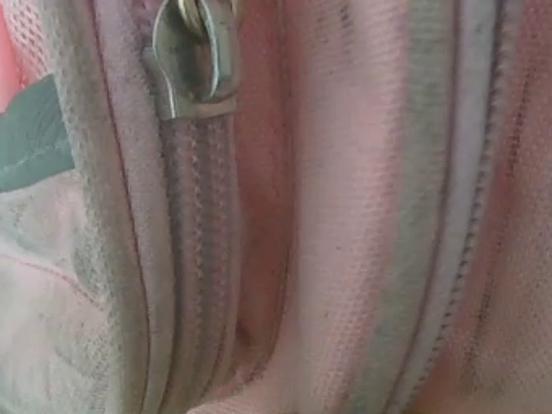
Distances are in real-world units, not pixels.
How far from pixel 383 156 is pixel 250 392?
0.173 ft

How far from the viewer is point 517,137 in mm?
78

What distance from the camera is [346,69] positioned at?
0.227 ft

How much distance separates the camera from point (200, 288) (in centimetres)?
8.3

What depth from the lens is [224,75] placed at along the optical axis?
7.1cm

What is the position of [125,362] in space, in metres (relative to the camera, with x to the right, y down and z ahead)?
(-0.019, 0.020, 0.084)

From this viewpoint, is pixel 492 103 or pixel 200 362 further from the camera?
pixel 200 362

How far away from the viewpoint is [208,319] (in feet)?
0.28

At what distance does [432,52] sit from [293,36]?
0.81 inches

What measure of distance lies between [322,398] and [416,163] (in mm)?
32

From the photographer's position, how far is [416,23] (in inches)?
2.43

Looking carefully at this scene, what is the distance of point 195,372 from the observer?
0.09 meters

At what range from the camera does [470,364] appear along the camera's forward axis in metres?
0.09

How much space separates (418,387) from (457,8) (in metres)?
0.05

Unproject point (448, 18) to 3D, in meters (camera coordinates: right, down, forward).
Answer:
(0.017, -0.019, 0.062)

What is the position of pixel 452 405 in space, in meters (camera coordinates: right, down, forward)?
(0.026, 0.029, 0.093)

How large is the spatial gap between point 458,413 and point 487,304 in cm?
1.8

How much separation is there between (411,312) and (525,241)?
0.02 metres

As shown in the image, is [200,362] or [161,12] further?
[200,362]

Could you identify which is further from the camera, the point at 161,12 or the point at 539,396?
the point at 539,396

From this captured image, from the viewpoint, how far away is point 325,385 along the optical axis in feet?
0.26
